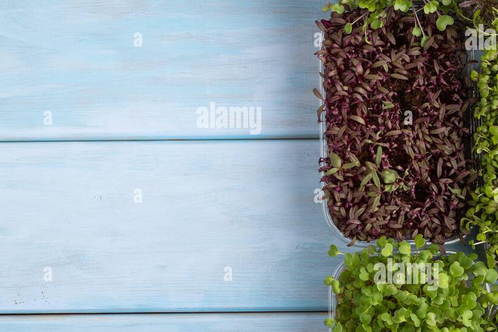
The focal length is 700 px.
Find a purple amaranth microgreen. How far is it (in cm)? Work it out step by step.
Position in the image: (395, 127)
Endpoints: (387, 13), (401, 238)
Size in pixels = sqrt((401 - 387)**2 + (238 - 13)**2) = 225 px
Actual size ~ 16.4 cm
Depth = focal length * actual size / size in pixels = 700 * 16.4 / 225 = 51.0 cm
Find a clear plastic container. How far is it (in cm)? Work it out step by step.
Position in the image: (325, 153)
Endpoints: (327, 223), (479, 62)
Size in pixels = sqrt((479 - 327)**2 + (223 - 62)**2) = 221 px
Actual size ~ 16.9 cm
Depth = focal length * actual size / size in pixels = 700 * 16.9 / 221 = 53.5 cm
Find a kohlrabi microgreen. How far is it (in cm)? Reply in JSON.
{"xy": [412, 320], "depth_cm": 47.4}
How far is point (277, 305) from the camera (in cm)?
56.2
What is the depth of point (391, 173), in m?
0.494
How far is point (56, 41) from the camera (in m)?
0.567
